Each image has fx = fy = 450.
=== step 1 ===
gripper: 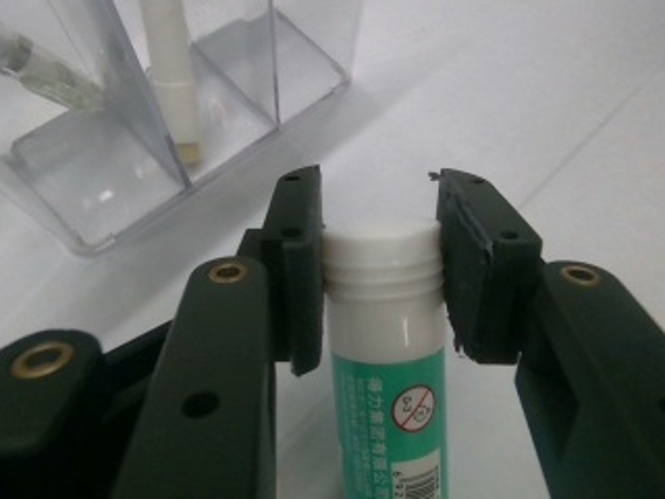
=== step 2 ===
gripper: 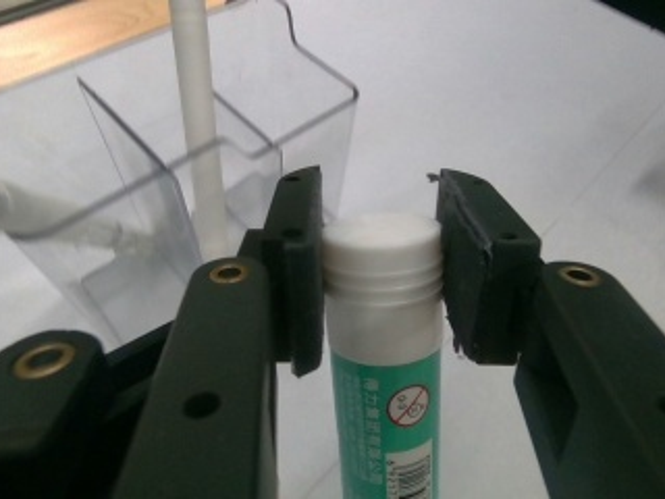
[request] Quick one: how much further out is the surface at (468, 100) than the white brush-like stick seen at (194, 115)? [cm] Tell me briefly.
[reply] 14.1 centimetres more distance.
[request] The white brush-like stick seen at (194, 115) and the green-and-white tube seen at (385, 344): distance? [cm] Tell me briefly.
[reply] 12.9 centimetres
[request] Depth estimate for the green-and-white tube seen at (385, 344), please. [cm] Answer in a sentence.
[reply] I'd estimate 9.7 centimetres.
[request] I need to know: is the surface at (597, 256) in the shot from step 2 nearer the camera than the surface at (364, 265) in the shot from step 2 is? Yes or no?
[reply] no
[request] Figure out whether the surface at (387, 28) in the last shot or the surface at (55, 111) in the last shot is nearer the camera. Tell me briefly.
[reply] The surface at (55, 111) in the last shot.
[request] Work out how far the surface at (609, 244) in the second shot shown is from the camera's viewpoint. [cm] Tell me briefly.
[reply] About 25.9 centimetres from the camera.
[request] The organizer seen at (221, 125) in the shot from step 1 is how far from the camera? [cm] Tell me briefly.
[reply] Close to 17.1 centimetres.
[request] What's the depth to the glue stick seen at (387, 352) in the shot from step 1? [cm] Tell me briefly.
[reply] Maybe 9.7 centimetres.
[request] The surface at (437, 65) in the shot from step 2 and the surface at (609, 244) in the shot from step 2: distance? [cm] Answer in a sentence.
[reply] The distance is about 18.1 centimetres.
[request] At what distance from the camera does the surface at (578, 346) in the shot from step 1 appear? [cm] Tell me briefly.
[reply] Looks like 6.3 centimetres.
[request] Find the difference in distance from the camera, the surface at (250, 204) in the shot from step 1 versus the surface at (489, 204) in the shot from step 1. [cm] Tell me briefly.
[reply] Around 7.2 centimetres, I think.
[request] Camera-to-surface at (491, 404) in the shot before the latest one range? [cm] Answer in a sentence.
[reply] I'd estimate 14.1 centimetres.
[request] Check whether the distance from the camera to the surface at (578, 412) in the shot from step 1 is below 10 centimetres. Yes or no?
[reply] yes
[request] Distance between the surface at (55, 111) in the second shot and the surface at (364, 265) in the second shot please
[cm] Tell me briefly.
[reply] Somewhere around 13.3 centimetres.
